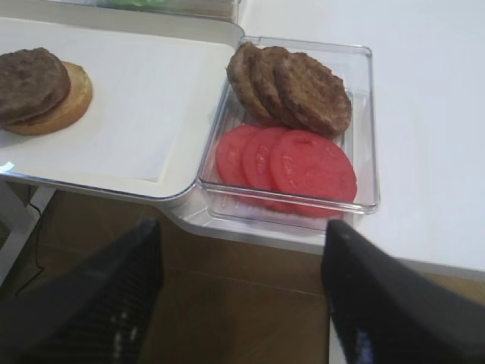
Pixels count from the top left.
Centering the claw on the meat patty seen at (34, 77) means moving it 0.195 metres left and 0.020 metres up.
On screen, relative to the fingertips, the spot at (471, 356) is lower.
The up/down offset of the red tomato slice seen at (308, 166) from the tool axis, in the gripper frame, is 0.042 metres down.
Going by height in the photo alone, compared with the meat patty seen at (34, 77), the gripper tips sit lower.
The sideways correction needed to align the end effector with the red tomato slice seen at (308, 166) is 0.055 metres right.
